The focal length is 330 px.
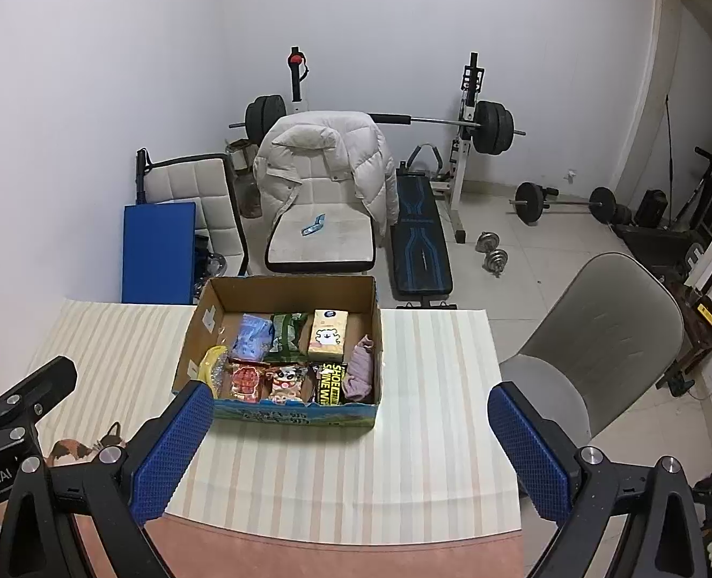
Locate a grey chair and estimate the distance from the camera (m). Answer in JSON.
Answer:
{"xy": [599, 343], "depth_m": 0.708}

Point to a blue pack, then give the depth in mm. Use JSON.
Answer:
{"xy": [253, 335], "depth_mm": 574}

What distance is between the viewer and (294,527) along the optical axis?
0.396 metres

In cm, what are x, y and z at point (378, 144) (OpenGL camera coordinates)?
(9.1, 57.3, -122.8)

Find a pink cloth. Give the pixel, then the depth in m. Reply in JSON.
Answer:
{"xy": [360, 370], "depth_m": 0.524}

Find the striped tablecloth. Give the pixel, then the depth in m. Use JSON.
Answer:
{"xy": [421, 354], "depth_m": 0.603}

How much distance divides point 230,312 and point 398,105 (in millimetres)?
1692

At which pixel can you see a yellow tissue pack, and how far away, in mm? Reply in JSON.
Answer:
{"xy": [328, 335], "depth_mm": 566}

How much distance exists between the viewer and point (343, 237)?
4.148 ft

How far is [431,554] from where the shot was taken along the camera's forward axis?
367 mm

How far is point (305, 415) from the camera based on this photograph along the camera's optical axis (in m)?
0.464

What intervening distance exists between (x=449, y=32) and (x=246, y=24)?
115.0 centimetres

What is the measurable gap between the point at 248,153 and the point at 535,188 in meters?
1.779

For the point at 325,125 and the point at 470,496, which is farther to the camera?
the point at 325,125

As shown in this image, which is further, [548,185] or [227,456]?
[548,185]

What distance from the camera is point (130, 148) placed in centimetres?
89.8

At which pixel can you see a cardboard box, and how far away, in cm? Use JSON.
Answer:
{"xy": [202, 322], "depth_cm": 55.8}

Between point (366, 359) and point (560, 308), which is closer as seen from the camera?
point (366, 359)

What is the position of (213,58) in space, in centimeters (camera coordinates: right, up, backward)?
(-74.6, 121.6, -131.7)

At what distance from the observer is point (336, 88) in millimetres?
1700

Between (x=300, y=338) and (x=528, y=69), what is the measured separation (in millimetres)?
2066

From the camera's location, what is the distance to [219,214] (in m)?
1.097

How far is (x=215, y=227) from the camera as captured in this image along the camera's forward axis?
1.128 meters
